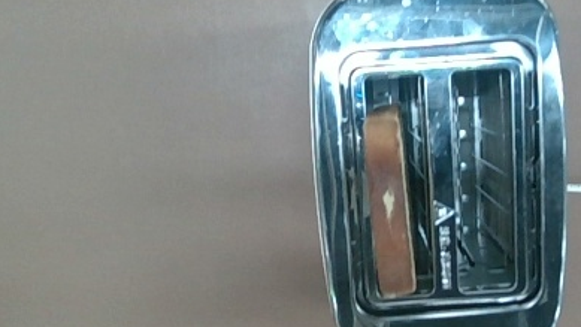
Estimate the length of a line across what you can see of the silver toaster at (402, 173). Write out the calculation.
Physical size ≈ 15.3 cm
Endpoints: (316, 178), (563, 164)
Apparent size = √((563 - 316)² + (178 - 164)²) = 247 px
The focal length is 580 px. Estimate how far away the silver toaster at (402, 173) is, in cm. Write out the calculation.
Depth = focal length × physical size / apparent size = 580 × 15.3 / 247 = 35.9 cm
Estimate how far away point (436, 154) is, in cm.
35.5
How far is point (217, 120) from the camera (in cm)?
53.2
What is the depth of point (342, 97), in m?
0.35
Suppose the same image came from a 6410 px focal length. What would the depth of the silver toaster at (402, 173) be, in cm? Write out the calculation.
Depth = focal length × physical size / apparent size = 6410 × 15.3 / 247 = 397.1 cm
